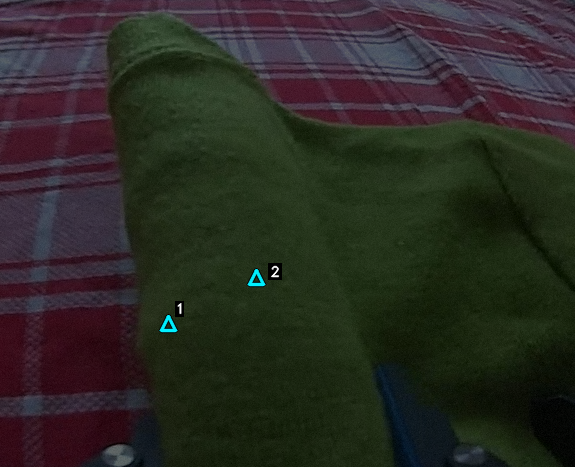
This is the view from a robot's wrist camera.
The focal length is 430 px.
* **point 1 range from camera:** 8.6 cm
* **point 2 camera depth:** 9.1 cm
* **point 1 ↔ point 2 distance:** 2.1 cm
